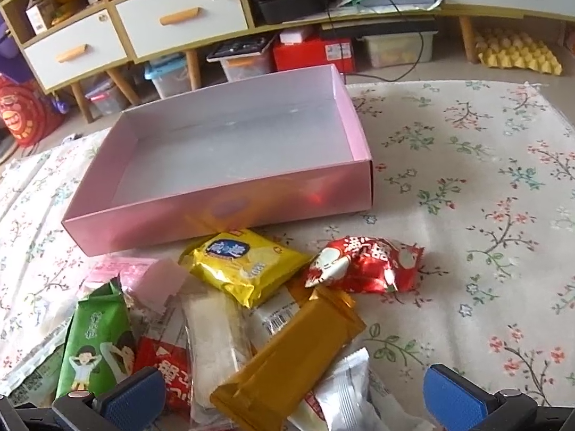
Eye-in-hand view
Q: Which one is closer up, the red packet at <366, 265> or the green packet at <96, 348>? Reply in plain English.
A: The green packet is in front.
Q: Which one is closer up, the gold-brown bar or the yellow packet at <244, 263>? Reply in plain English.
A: The gold-brown bar is in front.
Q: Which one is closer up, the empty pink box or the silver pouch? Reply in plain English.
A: The silver pouch is in front.
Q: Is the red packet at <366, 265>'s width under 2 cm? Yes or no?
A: no
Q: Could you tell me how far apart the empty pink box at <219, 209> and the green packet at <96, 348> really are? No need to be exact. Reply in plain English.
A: 14 cm or so.
